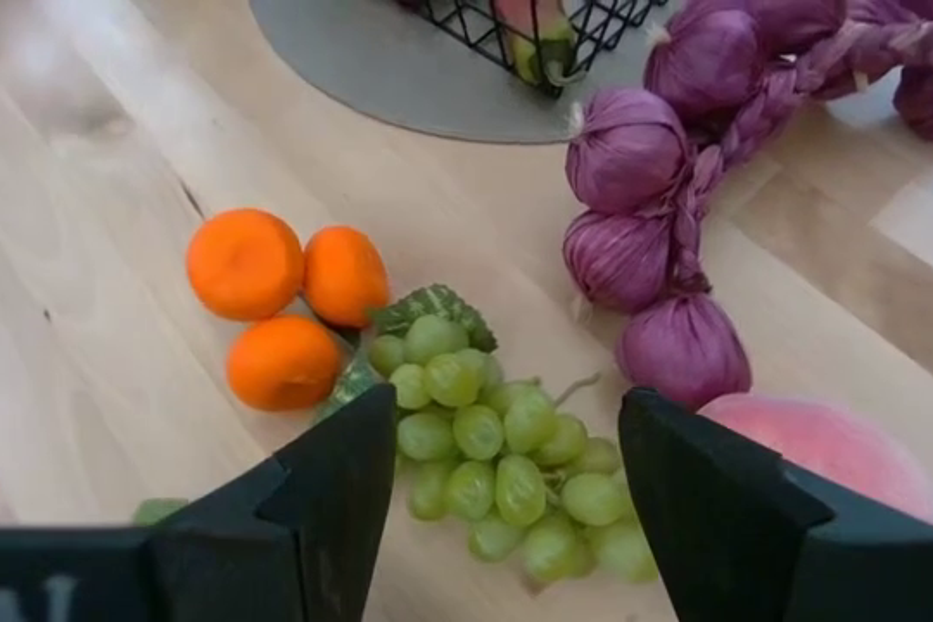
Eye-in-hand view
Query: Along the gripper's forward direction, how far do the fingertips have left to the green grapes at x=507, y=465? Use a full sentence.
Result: Looking down the gripper's axis, the fingertips are behind the green grapes at x=507, y=465 by 6.4 centimetres.
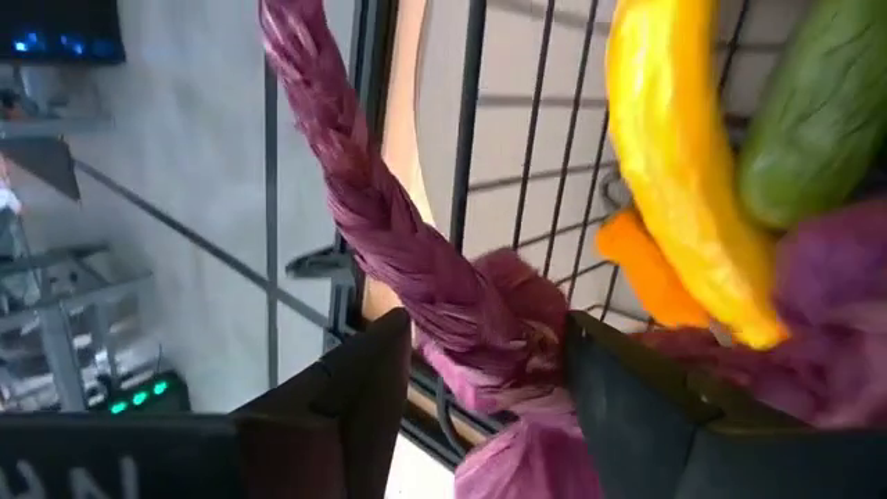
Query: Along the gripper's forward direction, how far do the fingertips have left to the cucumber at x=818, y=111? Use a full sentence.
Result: Looking down the gripper's axis, the fingertips are behind the cucumber at x=818, y=111 by 6.4 centimetres.
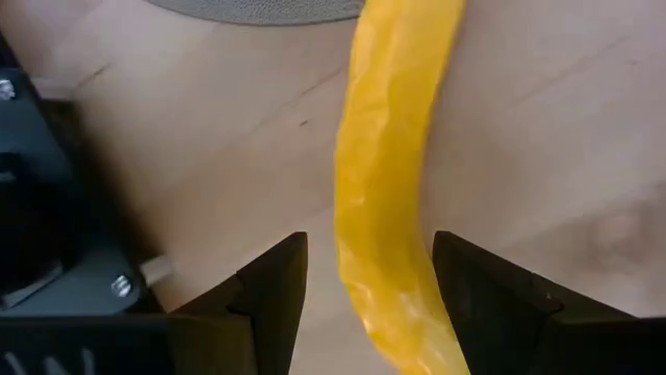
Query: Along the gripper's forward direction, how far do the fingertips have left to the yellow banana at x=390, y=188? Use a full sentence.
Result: Looking down the gripper's axis, the fingertips are behind the yellow banana at x=390, y=188 by 3.0 centimetres.
